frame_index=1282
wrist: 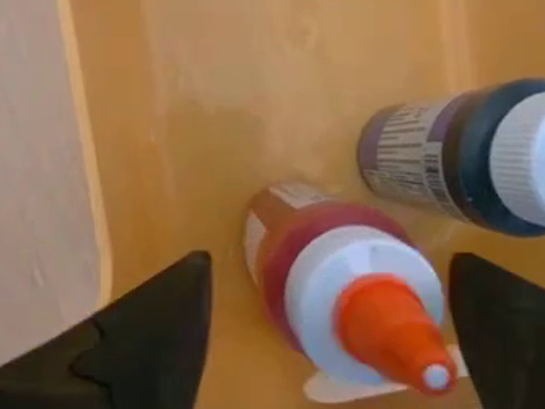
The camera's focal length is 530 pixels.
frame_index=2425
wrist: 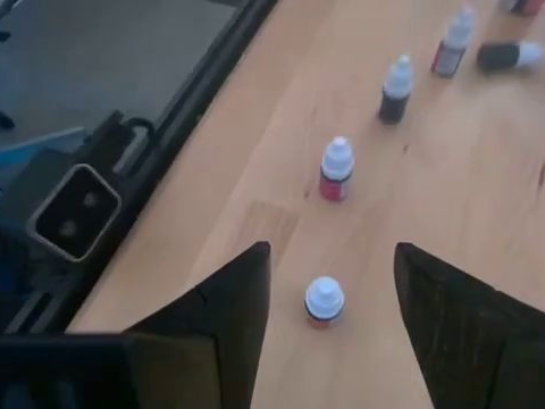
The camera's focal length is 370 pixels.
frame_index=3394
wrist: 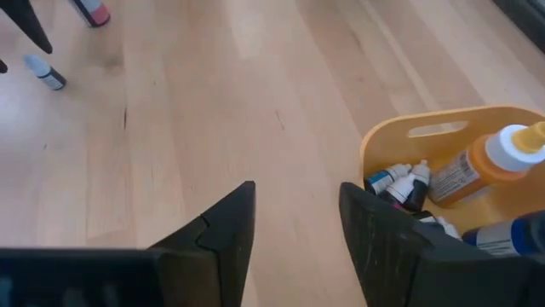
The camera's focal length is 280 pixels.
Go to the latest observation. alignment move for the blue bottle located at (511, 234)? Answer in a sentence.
147 mm to the right and 58 mm down should do it.
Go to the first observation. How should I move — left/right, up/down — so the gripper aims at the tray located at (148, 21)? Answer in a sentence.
Translate 53 mm to the left and 49 mm up.
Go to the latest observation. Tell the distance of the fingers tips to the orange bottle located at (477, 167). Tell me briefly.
About 153 mm.
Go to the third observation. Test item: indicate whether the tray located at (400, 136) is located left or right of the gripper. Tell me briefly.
Should be right.
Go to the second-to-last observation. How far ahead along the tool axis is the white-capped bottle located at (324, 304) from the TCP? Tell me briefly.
43 mm.
